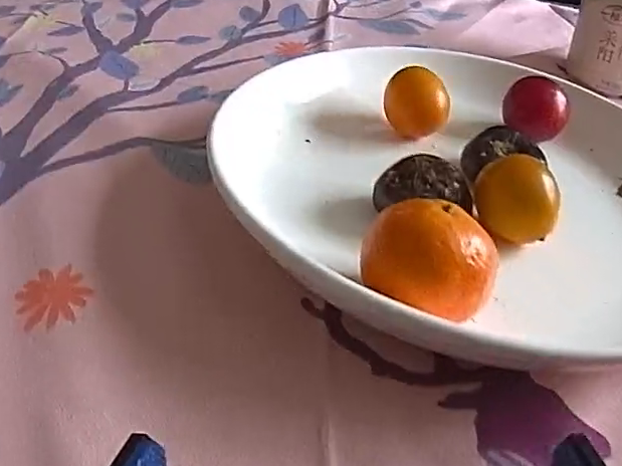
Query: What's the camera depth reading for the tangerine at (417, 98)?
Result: 31.4 cm.
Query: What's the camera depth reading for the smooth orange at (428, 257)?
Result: 19.2 cm.
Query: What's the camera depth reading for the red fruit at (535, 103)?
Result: 32.5 cm.
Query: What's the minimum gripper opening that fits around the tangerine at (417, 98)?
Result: 3.6 cm.
